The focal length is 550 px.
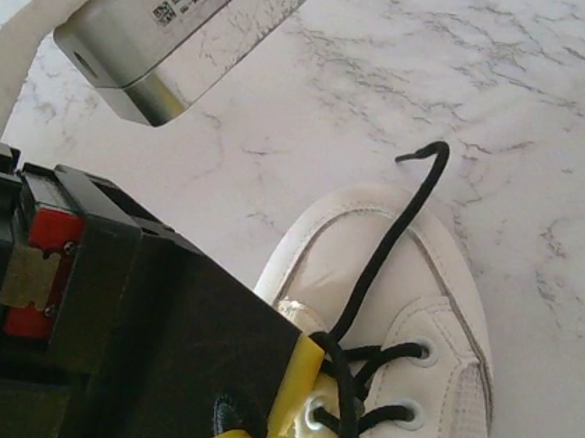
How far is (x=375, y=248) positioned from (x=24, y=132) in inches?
11.01

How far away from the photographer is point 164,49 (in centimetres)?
10.1

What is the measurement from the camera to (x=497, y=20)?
0.988ft

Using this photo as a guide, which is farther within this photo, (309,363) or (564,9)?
(564,9)

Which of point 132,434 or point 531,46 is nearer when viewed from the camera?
point 132,434

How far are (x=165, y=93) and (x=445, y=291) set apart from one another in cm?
10.9

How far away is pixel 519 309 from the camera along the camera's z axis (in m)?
0.211

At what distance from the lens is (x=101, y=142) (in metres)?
0.332

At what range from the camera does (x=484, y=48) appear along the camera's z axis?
29.2 cm

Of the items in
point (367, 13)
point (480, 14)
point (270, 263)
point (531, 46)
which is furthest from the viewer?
point (367, 13)

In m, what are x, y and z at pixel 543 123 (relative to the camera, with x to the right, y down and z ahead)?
(0.112, -0.042, 0.257)

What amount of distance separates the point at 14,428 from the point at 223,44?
7.6 cm

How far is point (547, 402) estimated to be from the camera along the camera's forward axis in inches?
7.50

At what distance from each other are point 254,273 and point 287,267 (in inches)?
2.31

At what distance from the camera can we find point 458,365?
152 mm

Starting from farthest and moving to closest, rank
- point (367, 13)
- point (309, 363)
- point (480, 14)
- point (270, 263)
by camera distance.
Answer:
point (367, 13) → point (480, 14) → point (270, 263) → point (309, 363)

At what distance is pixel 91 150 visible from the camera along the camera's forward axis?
33.1 centimetres

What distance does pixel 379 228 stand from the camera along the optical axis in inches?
7.50

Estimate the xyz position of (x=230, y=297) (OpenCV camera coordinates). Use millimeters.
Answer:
(-13, 16, 109)

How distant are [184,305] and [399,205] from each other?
0.364ft

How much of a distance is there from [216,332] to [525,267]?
154mm

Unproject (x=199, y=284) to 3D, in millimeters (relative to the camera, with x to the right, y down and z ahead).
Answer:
(-18, 13, 105)

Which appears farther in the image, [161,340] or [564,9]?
[564,9]
